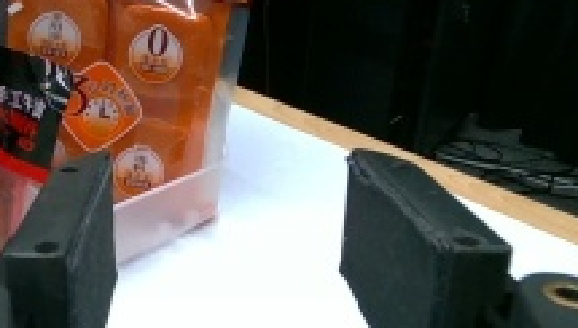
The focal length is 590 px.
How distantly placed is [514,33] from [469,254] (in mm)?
2207

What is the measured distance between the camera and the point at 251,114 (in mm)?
607

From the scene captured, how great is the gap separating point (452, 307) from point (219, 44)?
1.080 feet

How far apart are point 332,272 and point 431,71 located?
1.363 metres

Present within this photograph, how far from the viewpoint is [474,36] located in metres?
1.906

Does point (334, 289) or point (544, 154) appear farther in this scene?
point (544, 154)

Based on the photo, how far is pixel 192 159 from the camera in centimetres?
40.3

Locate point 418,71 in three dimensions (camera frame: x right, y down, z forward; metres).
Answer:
(0.347, -0.258, 1.709)

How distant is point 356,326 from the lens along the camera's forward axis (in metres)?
0.347

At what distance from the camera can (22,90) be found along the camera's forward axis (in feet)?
1.016

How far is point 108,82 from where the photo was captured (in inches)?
14.75

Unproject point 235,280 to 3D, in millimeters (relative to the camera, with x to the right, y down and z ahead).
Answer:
(-35, 73, 369)

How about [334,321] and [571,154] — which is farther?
[571,154]

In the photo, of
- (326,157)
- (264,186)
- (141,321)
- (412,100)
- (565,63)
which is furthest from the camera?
(565,63)

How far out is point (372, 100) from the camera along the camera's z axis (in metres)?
1.779

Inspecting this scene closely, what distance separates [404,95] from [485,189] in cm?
127.9

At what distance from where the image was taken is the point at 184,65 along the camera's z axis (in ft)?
1.247

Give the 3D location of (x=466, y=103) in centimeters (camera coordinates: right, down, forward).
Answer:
(59.2, -20.9, 214.2)

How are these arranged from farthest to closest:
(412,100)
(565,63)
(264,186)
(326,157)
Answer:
1. (565,63)
2. (412,100)
3. (326,157)
4. (264,186)

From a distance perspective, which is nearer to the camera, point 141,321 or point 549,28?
point 141,321

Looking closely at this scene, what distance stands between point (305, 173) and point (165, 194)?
0.166 m

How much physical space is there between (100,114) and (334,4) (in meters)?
1.416

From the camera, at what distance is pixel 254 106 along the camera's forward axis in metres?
0.654
